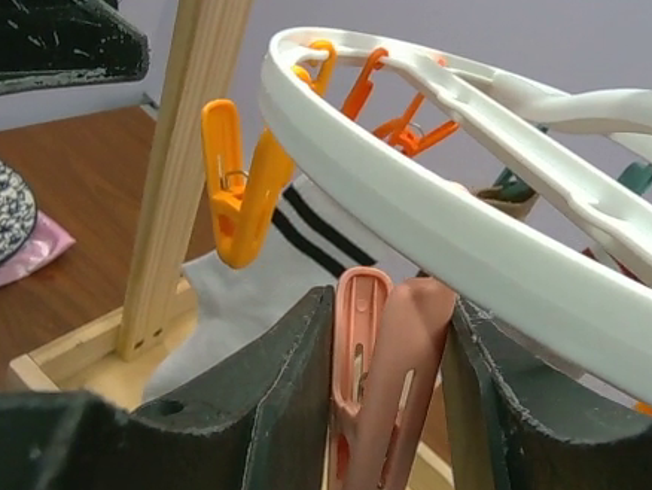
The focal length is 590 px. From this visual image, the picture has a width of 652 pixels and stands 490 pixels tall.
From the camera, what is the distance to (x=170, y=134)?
1.334 feet

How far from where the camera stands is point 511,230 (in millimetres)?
100

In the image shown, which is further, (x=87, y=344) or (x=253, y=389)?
(x=87, y=344)

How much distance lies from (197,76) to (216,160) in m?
0.208

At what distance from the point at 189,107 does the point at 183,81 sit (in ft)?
0.077

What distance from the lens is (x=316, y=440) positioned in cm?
10.6

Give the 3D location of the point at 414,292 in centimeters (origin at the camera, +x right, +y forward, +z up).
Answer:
(1.8, 11.8, -1.0)

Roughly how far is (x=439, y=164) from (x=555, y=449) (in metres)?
0.674

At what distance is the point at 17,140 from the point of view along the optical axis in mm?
767

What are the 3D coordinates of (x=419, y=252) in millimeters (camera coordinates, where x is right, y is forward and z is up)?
(18, 112, -1)

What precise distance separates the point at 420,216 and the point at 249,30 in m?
0.741

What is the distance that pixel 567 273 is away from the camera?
0.095 m

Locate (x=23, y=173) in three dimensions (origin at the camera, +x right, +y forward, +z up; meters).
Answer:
(-0.356, 0.728, 0.085)

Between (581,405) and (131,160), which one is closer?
(581,405)

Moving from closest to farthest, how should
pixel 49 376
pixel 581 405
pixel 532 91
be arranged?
1. pixel 581 405
2. pixel 532 91
3. pixel 49 376

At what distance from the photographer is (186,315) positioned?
2.157ft

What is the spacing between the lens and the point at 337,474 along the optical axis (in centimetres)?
12.7

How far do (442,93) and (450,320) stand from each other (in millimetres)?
154

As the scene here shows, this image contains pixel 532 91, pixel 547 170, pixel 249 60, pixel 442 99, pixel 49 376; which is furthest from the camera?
pixel 249 60

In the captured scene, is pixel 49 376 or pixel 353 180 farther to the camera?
pixel 49 376

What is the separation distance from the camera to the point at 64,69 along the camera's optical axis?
0.152 meters

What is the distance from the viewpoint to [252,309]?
1.265 feet
